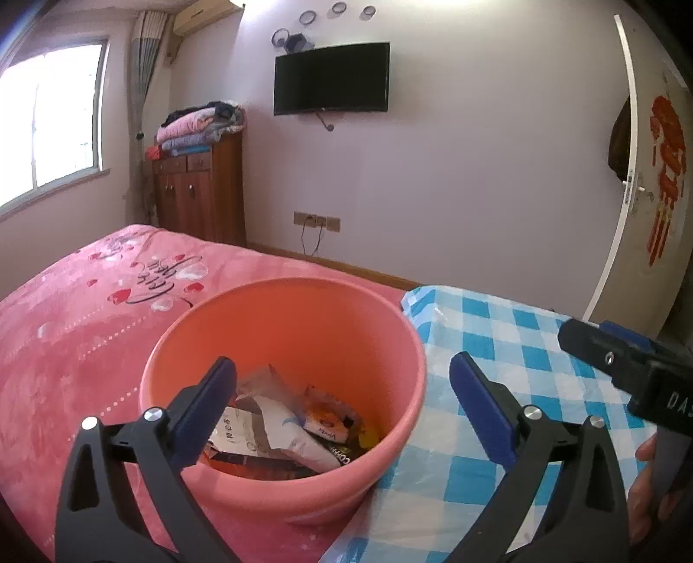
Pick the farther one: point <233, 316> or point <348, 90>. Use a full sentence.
Out of point <233, 316> and point <348, 90>, the one further from the camera is point <348, 90>.
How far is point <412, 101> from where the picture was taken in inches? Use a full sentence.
Looking through the camera, point <412, 101> is about 45.1 inches away.
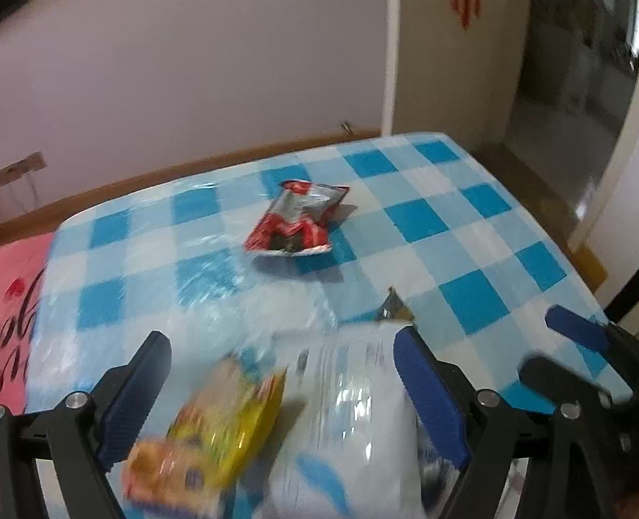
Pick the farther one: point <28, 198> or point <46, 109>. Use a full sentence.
Out of point <28, 198> and point <46, 109>, the one further from the camera is point <28, 198>.
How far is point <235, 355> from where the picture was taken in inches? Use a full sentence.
Looking through the camera, point <235, 355> is about 9.4 inches away.
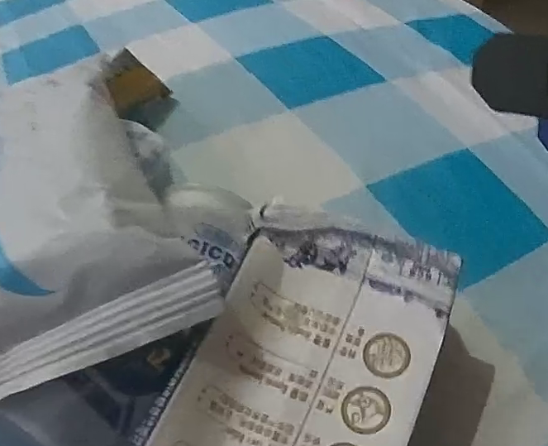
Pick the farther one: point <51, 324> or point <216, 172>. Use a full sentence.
Out of point <51, 324> and point <216, 172>, the one further from the camera is point <216, 172>.
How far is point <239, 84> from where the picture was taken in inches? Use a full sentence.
Looking through the camera, point <239, 84> is about 9.6 inches away.
